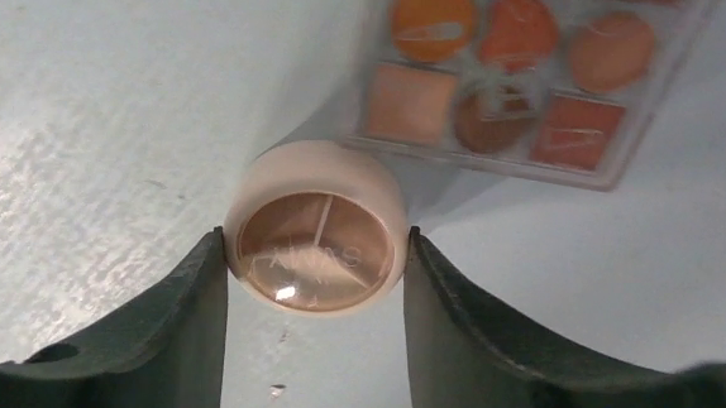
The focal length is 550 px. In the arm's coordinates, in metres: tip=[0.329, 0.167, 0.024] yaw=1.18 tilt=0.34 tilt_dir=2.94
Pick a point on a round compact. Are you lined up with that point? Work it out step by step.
Round compact: pixel (314, 225)
Going straight down, the gripper lands at: (318, 243)
Error right in the picture ≈ 0.000 m
Error up in the picture ≈ 0.014 m
Picture right, in the arm's axes = (cos(yaw), sin(yaw)) = (cos(1.18), sin(1.18)) = (0.381, 0.925)
Picture up, in the arm's axes = (-sin(yaw), cos(yaw)) = (-0.925, 0.381)
Move = error right × picture right + error up × picture up = 0.000 × (0.381, 0.925) + 0.014 × (-0.925, 0.381) = (-0.013, 0.005) m
New position = tip + move = (0.329, 0.167) + (-0.013, 0.005) = (0.316, 0.172) m
Length of the move = √((-0.013)² + 0.005²) = 0.014 m
Lined up (within 0.02 m)? 0.014 < 0.02, so yes
